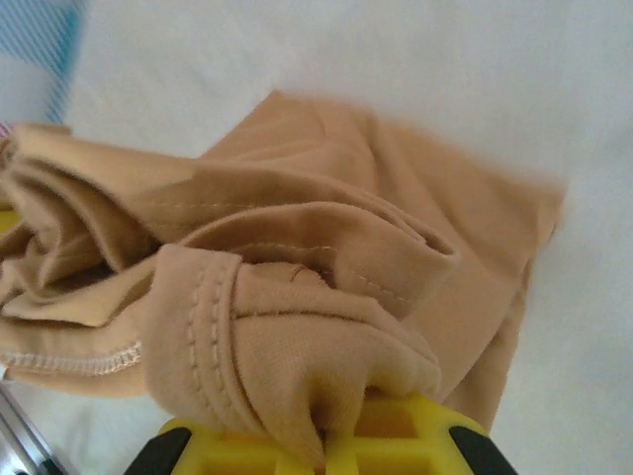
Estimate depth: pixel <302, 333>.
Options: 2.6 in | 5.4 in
2.6 in
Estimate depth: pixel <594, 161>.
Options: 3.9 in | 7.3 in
7.3 in
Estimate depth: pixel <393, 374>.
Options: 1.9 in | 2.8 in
2.8 in
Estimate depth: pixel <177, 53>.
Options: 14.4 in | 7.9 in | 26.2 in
14.4 in
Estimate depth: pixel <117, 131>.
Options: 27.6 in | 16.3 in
16.3 in
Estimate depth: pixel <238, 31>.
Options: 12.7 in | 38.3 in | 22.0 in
12.7 in
